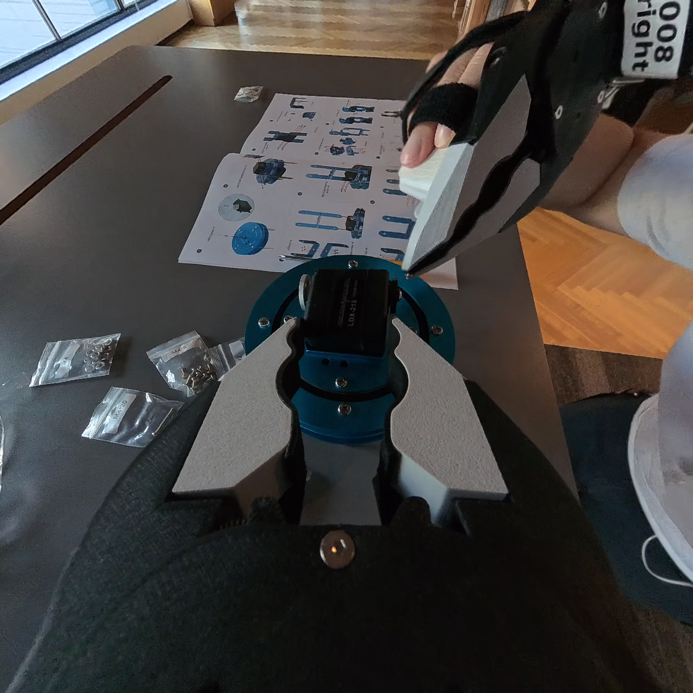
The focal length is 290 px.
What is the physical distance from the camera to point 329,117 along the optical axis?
463 millimetres

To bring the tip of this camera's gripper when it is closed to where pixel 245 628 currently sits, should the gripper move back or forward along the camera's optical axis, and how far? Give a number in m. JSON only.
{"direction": "back", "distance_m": 0.111}

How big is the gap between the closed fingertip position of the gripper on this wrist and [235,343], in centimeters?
13.3

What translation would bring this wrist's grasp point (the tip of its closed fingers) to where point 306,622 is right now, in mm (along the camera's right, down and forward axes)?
(-5, 55, -110)

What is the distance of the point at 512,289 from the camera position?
284 millimetres

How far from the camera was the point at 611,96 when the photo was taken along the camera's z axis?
5.208 feet

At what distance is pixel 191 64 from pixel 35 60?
13.822 feet

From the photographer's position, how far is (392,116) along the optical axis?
46.7 centimetres

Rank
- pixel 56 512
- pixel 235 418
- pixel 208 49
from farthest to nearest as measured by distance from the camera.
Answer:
pixel 208 49 > pixel 56 512 > pixel 235 418

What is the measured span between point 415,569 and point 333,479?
0.160 metres

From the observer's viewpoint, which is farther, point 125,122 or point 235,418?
point 125,122

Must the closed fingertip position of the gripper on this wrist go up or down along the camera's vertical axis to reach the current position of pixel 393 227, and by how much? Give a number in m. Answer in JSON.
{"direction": "up", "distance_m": 0.118}

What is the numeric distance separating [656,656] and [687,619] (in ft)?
3.951

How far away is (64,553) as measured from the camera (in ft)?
0.574

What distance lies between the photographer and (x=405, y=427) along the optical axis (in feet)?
0.253

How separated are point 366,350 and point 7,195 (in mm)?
518

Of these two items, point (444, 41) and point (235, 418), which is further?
point (444, 41)

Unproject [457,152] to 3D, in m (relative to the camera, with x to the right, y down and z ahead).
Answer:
(0.055, -0.096, 0.145)

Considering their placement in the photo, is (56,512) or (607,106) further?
(607,106)

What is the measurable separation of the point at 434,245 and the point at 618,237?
2.784 meters

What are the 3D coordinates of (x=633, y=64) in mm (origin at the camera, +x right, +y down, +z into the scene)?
(153, -150, 155)

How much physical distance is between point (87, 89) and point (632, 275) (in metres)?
2.682

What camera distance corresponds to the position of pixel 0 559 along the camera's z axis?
0.173m

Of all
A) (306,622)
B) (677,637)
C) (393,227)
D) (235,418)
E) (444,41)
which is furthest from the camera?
(444,41)

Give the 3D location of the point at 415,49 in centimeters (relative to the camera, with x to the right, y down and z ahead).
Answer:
(94.6, -408.5, 400.1)

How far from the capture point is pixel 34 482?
195mm

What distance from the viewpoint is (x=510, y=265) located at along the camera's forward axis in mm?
301
